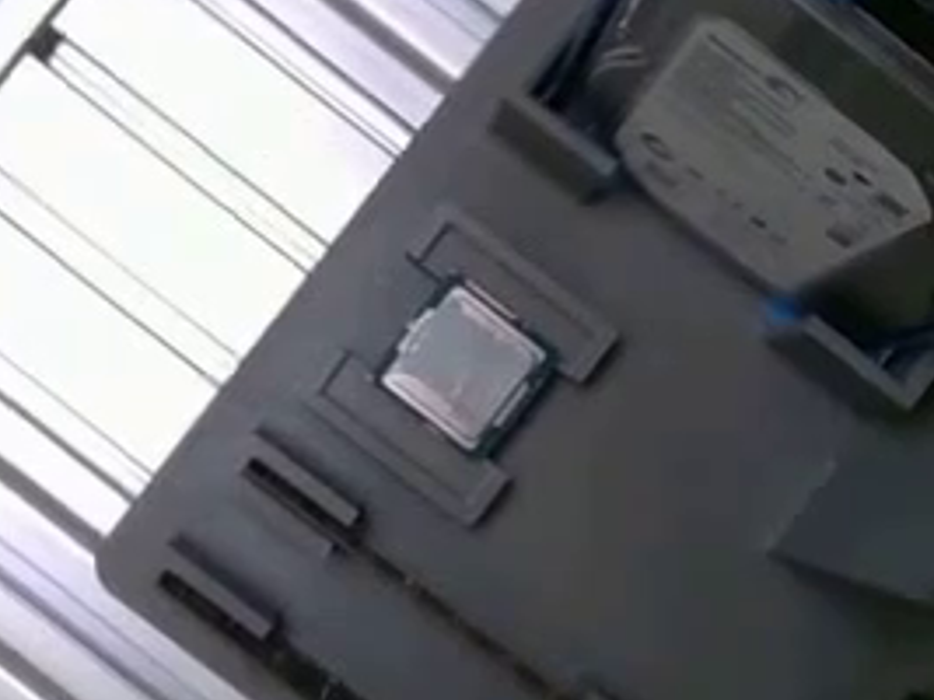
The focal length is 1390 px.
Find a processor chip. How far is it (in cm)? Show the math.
Location: (467, 369)
Edges: (410, 323), (524, 412)
Apparent size = sqrt((524 - 410)**2 + (412 - 323)**2) = 145 px
Real size ~ 3.7 cm
Distance from the camera = focal length * real size / apparent size = 1390 * 3.7 / 145 = 35.5 cm
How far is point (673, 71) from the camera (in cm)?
28.1
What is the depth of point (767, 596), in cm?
37.0
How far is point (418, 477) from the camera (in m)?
0.36
